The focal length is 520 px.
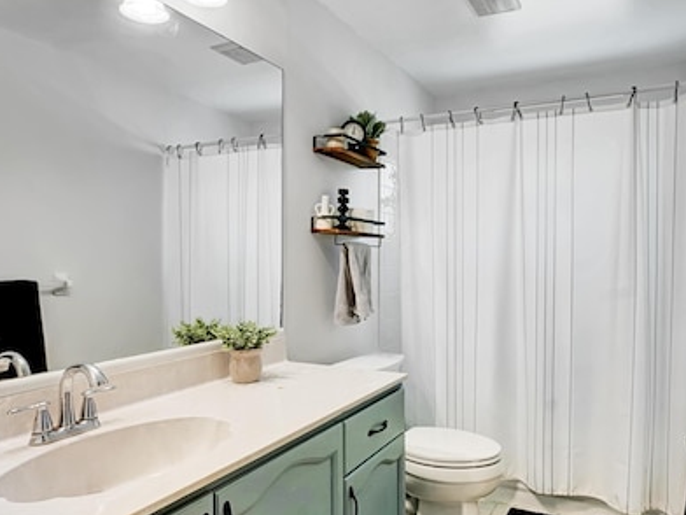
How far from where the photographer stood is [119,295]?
5.35 feet

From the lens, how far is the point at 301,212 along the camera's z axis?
7.47 ft

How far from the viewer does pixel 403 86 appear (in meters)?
3.18

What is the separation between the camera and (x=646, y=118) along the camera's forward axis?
2.17 metres

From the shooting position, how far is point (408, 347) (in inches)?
109

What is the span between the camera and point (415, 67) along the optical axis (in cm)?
310

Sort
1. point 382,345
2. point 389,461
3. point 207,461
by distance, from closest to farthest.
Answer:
point 207,461, point 389,461, point 382,345

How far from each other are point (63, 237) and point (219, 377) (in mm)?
681

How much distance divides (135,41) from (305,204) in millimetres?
877

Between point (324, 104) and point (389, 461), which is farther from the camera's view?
point (324, 104)

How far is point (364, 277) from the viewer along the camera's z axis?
2.53 m

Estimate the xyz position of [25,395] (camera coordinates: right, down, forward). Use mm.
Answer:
(-734, 324, 1358)

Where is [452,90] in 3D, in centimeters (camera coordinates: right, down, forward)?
(75, -114, 347)

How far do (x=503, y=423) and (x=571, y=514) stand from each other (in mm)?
522

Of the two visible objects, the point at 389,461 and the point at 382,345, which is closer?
the point at 389,461

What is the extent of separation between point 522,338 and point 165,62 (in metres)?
1.90

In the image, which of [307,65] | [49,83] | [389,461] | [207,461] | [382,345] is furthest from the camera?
[382,345]

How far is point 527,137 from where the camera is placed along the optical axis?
8.02ft

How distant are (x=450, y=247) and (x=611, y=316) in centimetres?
85

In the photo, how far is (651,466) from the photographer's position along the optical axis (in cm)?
216

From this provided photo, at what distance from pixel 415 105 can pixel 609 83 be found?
124 cm

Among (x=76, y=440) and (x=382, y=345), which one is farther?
(x=382, y=345)

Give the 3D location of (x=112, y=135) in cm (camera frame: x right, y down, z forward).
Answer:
(-65, -35, 162)
